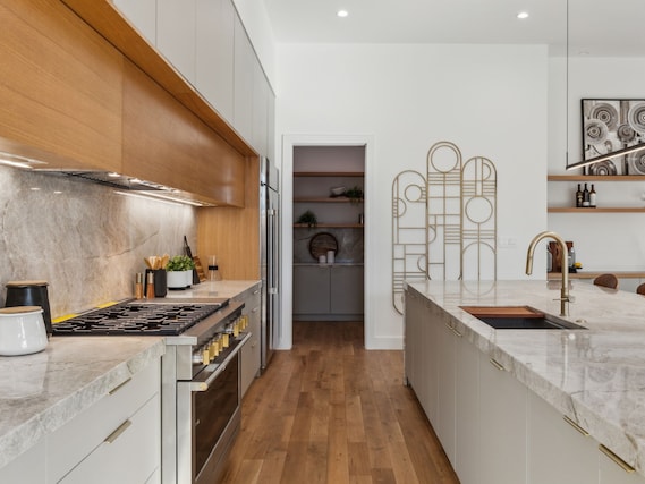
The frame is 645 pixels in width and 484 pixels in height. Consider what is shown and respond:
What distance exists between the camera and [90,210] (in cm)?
227

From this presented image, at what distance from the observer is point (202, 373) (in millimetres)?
1828

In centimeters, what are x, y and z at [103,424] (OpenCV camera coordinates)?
(-59, 49, 128)

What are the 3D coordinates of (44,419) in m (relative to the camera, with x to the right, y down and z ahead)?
(-0.57, 0.36, 0.97)

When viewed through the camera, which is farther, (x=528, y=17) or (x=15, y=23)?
(x=528, y=17)

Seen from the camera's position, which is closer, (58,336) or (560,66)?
(58,336)

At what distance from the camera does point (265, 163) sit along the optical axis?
418 centimetres

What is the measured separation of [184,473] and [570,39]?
5312mm

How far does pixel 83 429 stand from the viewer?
117 centimetres

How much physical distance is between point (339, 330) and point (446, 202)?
7.17 ft

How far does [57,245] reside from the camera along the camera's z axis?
2.01 metres

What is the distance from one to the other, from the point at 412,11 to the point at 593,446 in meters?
4.16

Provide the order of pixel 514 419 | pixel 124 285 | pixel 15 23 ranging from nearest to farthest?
1. pixel 15 23
2. pixel 514 419
3. pixel 124 285

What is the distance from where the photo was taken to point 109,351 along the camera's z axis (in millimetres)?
1483

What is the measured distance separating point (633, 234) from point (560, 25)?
2569 mm

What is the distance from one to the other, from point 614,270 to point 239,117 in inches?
184

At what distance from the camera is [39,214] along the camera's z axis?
74.5 inches

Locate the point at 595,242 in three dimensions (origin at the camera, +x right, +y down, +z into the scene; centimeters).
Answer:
(321, 0, 540)

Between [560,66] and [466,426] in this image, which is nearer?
[466,426]

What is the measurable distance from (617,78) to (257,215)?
4576 millimetres

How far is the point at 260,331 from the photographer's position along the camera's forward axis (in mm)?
3950

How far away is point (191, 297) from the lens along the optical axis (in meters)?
2.73

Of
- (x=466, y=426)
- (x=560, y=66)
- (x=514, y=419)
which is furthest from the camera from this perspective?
(x=560, y=66)
